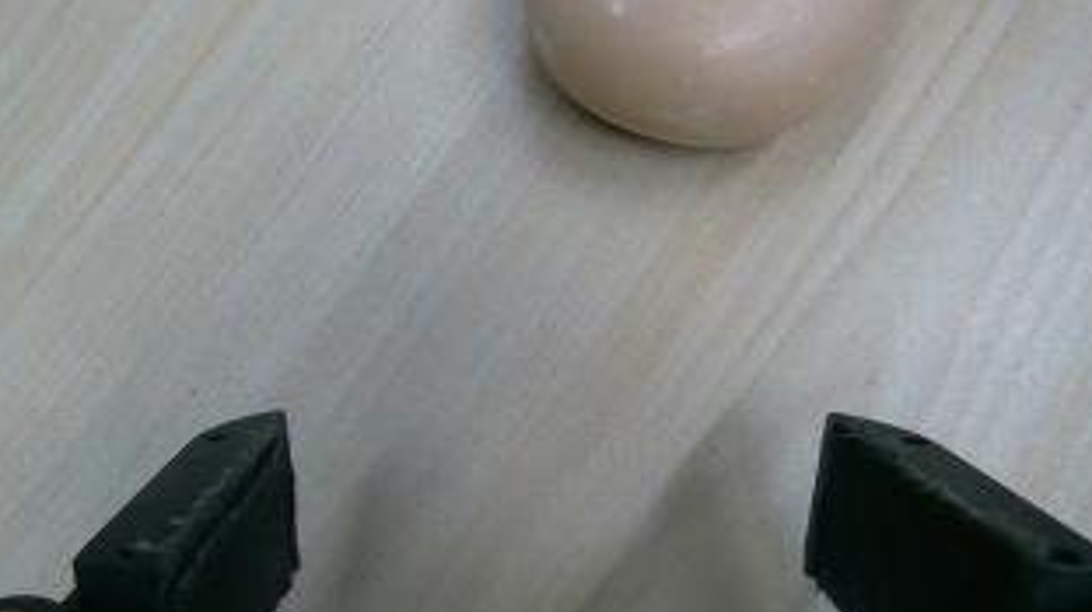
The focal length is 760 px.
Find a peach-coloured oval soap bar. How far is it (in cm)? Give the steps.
Position in the image: (705, 71)
Edge pixels: (551, 69), (852, 69)
Apparent size = 852 - 551 = 301 px
Actual size: about 4.3 cm
Distance = focal length * actual size / apparent size = 760 * 4.3 / 301 = 10.9 cm
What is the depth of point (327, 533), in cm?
12.1
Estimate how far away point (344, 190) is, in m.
0.128
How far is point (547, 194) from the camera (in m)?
0.126
